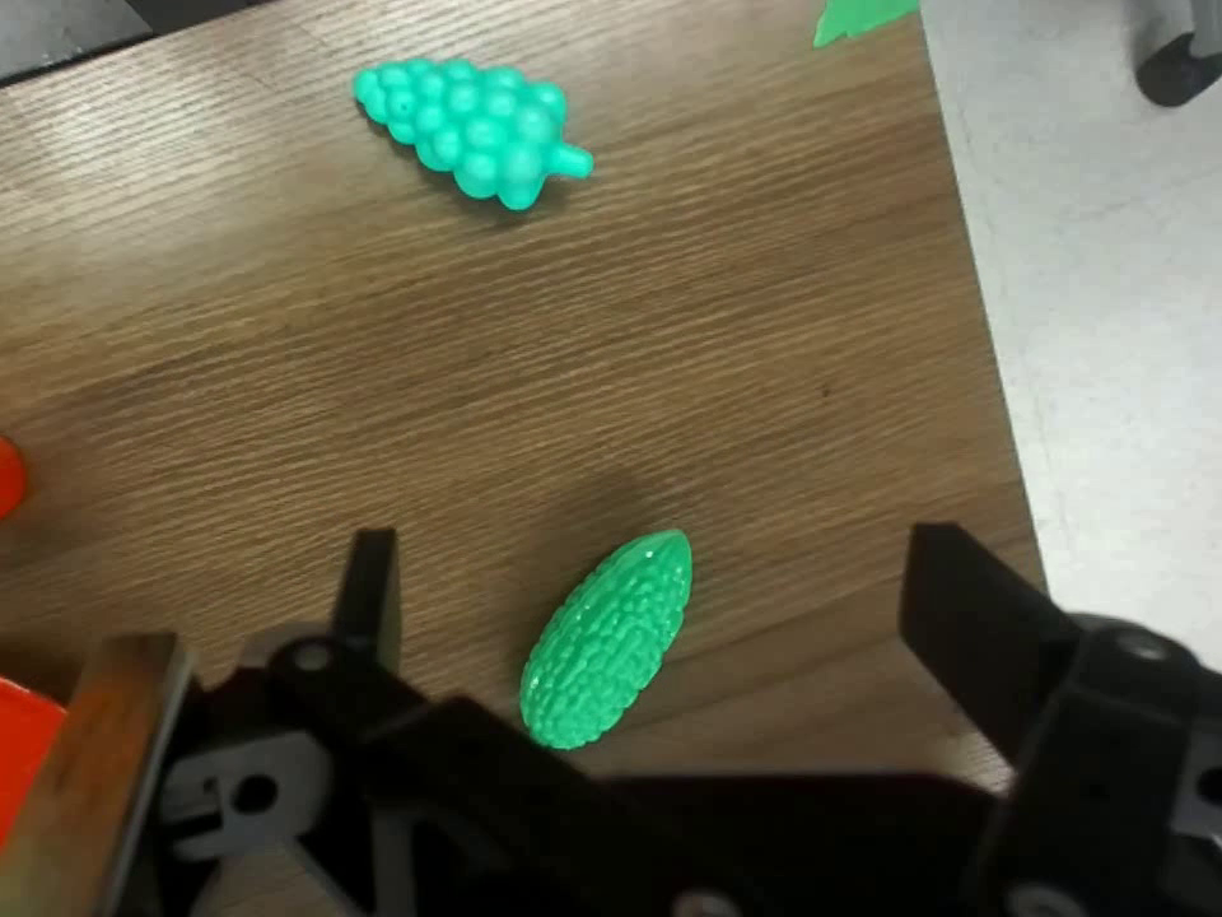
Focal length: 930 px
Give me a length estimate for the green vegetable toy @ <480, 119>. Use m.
~0.087 m
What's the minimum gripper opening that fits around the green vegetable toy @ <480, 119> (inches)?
~1.6 in
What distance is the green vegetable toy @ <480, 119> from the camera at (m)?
~0.320 m
